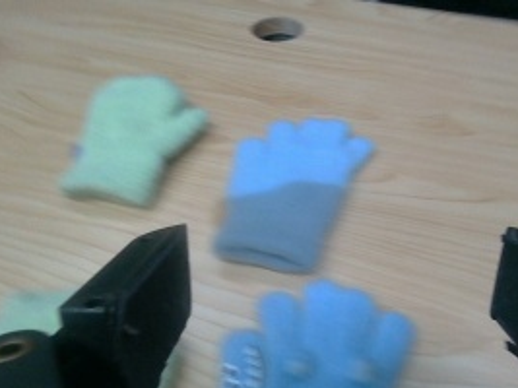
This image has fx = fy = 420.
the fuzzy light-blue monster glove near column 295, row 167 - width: 3 in
